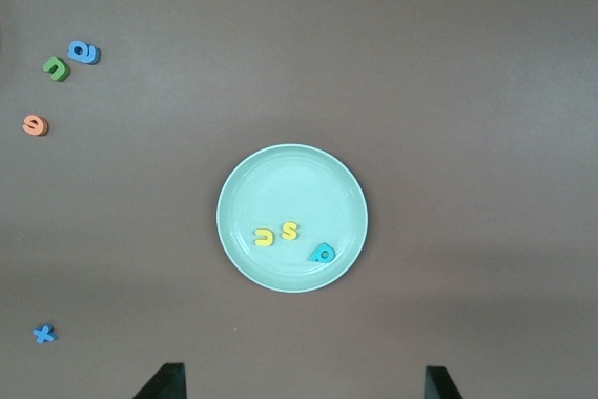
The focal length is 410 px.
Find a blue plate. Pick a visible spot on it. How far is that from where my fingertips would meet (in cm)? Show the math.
Where the fingertips would meet: pixel (309, 375), depth ≈ 16.4 cm
Blue plate: pixel (292, 212), depth ≈ 55.5 cm
Forward = object depth - fingertip depth = 55.5 - 16.4 = 39.1 cm
Right of the fingertips ≈ -4.8 cm
Down from the fingertips ≈ -8.0 cm
Straight-line distance = sqrt(forward^2 + right^2 + down^2) = sqrt(39.1^2 + (-4.8)^2 + (-8.0)^2) = 40.2 cm
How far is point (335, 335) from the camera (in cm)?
59.5
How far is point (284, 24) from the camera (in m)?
0.514
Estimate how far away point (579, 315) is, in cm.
58.8
